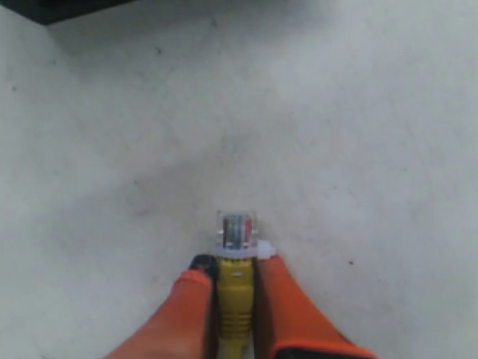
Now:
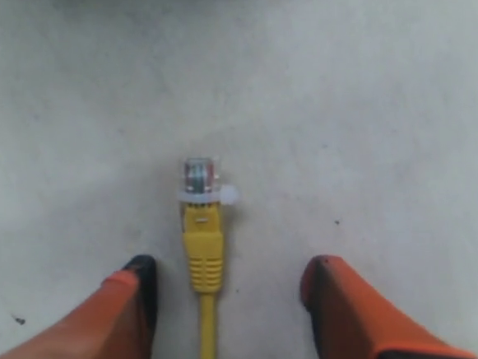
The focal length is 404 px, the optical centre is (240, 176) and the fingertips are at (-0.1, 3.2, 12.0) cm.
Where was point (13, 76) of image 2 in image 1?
[33, 135]
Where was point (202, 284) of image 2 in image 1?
[233, 338]
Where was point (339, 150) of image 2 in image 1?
[351, 191]
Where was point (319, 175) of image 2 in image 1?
[331, 217]
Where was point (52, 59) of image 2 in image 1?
[67, 118]
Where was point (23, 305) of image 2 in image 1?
[51, 346]
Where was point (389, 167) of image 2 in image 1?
[401, 206]
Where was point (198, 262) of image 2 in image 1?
[230, 315]
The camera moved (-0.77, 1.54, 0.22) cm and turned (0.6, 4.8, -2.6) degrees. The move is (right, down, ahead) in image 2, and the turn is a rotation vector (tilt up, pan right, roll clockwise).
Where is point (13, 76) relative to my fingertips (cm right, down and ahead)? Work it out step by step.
Match in image 1: (33, 135)
Lens distortion: small
Without the rotation = (33, 135) rotated by (-0.6, -4.8, 2.6) degrees = (-9, 127)
Shift in y = 127 - 76 = 51 px
Pixels from centre = 127 - 176 = -49 px
Depth = (focal length × move down - pixels from centre × move ahead) / shift = (404 × 1.54 - (-49) × 0.22) / 51 = (622.16 - (-10.78)) / 51 = 632.94 / 51 = 12.4 cm
Right of the camera = (x - centre x) × depth / focal length = (13 - 240) × 12.4 / 404 = -7.0 cm
Down from the camera = (y - centre y) × depth / focal length = (76 - 176) × 12.4 / 404 = -3.1 cm
Offset = (right, down, depth) - fingertips = (-7.0, -3.1, 12.4) - (-0.1, 3.2, 12.0) = (-6.9, -6.3, 0.4) cm
If I closed now, would that point be between the fingertips? no
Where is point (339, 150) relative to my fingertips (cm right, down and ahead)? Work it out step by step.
Match in image 1: (351, 191)
Lens distortion: small
Without the rotation = (351, 191) rotated by (-0.6, -4.8, 2.6) degrees = (315, 199)
Shift in y = 199 - 150 = 49 px
Pixels from centre = 199 - 176 = 23 px
Depth = (focal length × move down - pixels from centre × move ahead) / shift = (404 × 1.54 - 23 × 0.22) / 49 = (622.16 - 5.06) / 49 = 617.1 / 49 = 12.6 cm
Right of the camera = (x - centre x) × depth / focal length = (339 - 240) × 12.6 / 404 = 3.1 cm
Down from the camera = (y - centre y) × depth / focal length = (150 - 176) × 12.6 / 404 = -0.8 cm
Offset = (right, down, depth) - fingertips = (3.1, -0.8, 12.6) - (-0.1, 3.2, 12.0) = (3.2, -4.0, 0.6) cm
If I closed now, would that point be between the fingertips? no
